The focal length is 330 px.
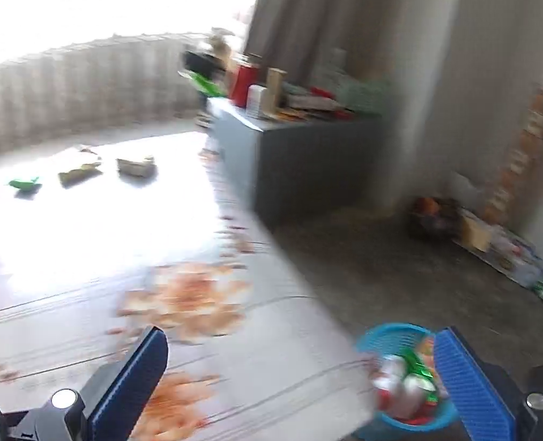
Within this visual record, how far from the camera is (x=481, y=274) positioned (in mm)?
1131

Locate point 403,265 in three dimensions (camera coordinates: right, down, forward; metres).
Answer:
(0.480, 0.161, 1.130)

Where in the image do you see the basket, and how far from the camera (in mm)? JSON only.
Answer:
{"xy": [404, 427], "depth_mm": 460}

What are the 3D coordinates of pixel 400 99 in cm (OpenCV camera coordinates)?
(51.8, -50.2, 121.5)

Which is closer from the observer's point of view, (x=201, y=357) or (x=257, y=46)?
(x=201, y=357)

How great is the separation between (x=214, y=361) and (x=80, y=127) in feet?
6.85

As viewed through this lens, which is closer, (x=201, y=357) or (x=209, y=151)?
(x=201, y=357)

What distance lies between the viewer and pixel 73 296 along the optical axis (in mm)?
307

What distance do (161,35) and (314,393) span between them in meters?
2.12

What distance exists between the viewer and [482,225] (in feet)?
3.75

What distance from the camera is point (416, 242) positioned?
4.119 feet

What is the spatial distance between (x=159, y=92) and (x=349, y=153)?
1410mm

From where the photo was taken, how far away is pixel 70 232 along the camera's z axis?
0.39m

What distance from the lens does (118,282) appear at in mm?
333

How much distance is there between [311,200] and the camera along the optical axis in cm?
124.8

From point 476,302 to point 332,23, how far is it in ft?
4.00

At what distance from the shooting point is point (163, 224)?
0.42m

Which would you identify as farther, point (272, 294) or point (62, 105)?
point (62, 105)
